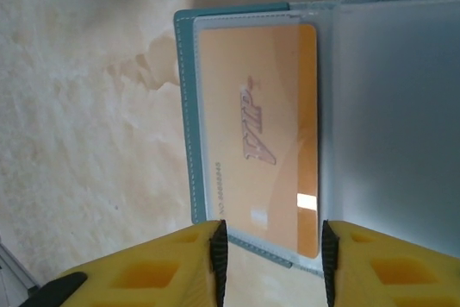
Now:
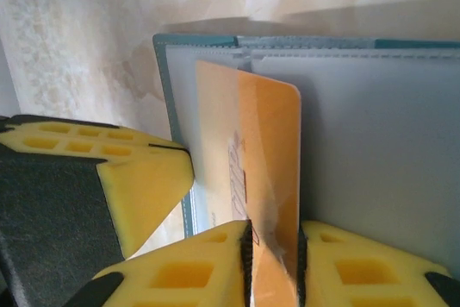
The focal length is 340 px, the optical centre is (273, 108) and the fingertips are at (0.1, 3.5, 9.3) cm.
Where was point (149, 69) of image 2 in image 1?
[170, 58]
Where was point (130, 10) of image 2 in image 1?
[151, 3]
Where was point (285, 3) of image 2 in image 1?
out of view
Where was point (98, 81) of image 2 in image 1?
[100, 82]
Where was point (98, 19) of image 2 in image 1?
[108, 17]
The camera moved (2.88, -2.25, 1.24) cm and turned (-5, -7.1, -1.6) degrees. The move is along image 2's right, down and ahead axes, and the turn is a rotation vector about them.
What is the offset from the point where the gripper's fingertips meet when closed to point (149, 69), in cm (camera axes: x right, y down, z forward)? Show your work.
Match in image 1: (170, 58)
Lens distortion: small
With the camera's turn undone = (170, 58) rotated by (5, 7.1, 1.6) degrees = (215, 27)
Shift in x = 215 - 149 = 66 px
Pixels from centre = 215 - 273 = -58 px
Depth = (focal length · move right - pixels from centre · move ahead) / shift = (340 · 2.88 - (-58) · 1.24) / 66 = (979.2 - (-71.92)) / 66 = 1051.12 / 66 = 15.9 cm
Right of the camera = (x - centre x) · depth / focal length = (149 - 273) · 15.9 / 340 = -5.8 cm
Down from the camera = (y - centre y) · depth / focal length = (69 - 108) · 15.9 / 340 = -1.8 cm
From the fingertips = (right, down, depth) - fingertips = (-5.8, -1.8, 15.9) - (0.1, 3.5, 9.3) = (-5.9, -5.3, 6.6) cm
If I closed now, would that point be between the fingertips? no
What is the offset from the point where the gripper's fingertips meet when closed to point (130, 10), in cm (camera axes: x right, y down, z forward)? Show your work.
Match in image 1: (151, 3)
Lens distortion: small
With the camera's turn undone = (151, 3) rotated by (5, 7.1, 1.6) degrees = (197, -29)
Shift in x = 197 - 130 = 67 px
Pixels from centre = 197 - 273 = -76 px
Depth = (focal length · move right - pixels from centre · move ahead) / shift = (340 · 2.88 - (-76) · 1.24) / 67 = (979.2 - (-94.24)) / 67 = 1073.44 / 67 = 16.0 cm
Right of the camera = (x - centre x) · depth / focal length = (130 - 273) · 16.0 / 340 = -6.7 cm
Down from the camera = (y - centre y) · depth / focal length = (10 - 108) · 16.0 / 340 = -4.6 cm
From the fingertips = (right, down, depth) - fingertips = (-6.7, -4.6, 16.0) - (0.1, 3.5, 9.3) = (-6.8, -8.1, 6.7) cm
If I closed now, would that point be between the fingertips? no
